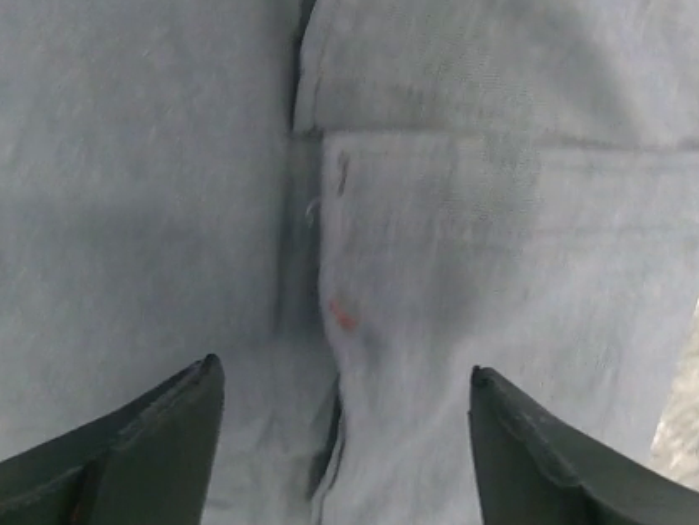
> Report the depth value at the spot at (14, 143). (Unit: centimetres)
Estimated at 13.8 centimetres.
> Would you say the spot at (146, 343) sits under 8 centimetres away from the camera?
No.
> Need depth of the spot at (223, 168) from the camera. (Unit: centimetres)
Somewhere near 15.9 centimetres.
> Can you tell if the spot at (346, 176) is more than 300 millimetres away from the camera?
No.
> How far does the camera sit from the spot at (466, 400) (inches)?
Somewhere near 8.1 inches.
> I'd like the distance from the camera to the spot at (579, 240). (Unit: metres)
Roughly 0.196 metres.
